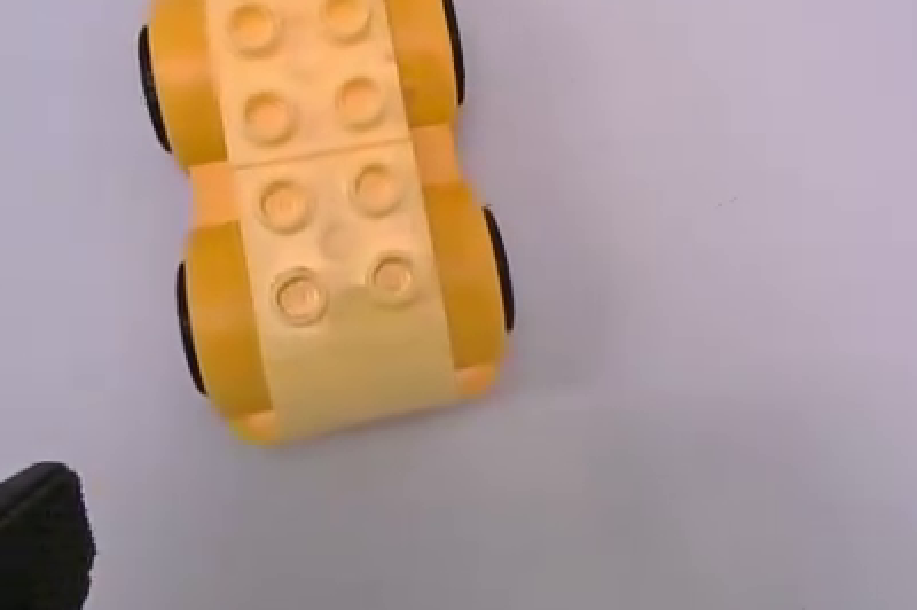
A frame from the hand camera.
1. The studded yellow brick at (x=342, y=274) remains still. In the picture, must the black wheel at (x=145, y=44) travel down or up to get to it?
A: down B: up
A: down
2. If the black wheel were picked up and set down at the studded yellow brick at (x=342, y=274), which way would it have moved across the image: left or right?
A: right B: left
A: right
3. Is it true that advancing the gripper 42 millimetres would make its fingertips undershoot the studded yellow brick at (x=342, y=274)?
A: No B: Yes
B: Yes
